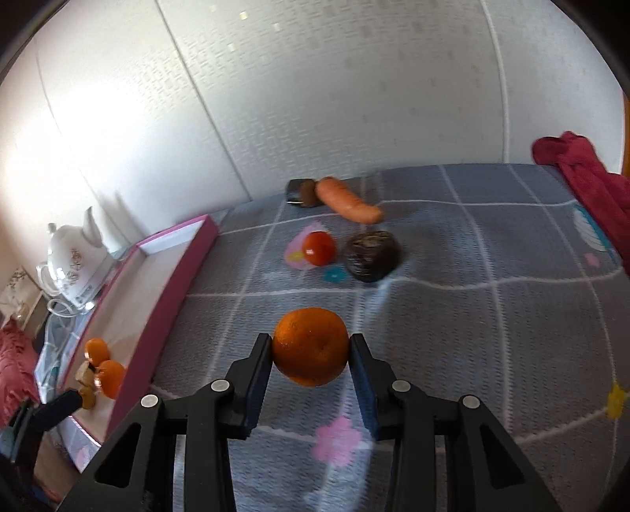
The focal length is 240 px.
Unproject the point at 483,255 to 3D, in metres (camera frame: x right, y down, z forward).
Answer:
(0.133, -0.014, 0.150)

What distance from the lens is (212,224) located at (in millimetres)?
294

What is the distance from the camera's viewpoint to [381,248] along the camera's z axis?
0.532 feet

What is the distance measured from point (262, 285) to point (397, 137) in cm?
24.1

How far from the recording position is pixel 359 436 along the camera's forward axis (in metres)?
0.100

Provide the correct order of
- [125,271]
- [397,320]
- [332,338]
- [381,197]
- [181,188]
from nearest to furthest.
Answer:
[332,338], [397,320], [381,197], [125,271], [181,188]

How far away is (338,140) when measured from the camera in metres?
0.272

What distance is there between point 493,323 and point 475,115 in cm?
26.3

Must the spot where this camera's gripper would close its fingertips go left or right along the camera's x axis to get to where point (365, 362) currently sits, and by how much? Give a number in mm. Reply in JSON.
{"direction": "right", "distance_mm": 21}

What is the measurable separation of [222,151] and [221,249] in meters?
0.152

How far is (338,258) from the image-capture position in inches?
7.95

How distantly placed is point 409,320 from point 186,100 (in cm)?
37.4

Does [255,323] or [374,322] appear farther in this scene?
[255,323]

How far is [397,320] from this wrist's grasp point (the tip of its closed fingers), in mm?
52

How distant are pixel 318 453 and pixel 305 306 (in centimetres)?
10.4

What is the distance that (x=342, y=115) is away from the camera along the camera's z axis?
24.6cm

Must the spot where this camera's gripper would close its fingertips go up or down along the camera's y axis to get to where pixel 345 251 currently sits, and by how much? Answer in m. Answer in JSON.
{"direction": "up", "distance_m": 0.053}

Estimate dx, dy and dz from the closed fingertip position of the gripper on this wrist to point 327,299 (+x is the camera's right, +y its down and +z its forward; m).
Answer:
(0.012, -0.017, 0.046)

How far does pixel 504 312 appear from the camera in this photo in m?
0.116

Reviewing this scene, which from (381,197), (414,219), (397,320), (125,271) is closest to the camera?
(397,320)

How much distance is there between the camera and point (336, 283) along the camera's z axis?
182 mm

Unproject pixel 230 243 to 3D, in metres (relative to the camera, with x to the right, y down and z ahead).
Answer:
(-0.096, -0.036, 0.281)

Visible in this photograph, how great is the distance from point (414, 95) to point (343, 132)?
0.340 ft

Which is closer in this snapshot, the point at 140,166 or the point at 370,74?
the point at 370,74

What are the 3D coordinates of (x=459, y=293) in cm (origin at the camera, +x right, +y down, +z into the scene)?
(10.0, 1.3, 13.9)

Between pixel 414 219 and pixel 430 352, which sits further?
pixel 414 219

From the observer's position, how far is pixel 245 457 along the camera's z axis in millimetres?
109
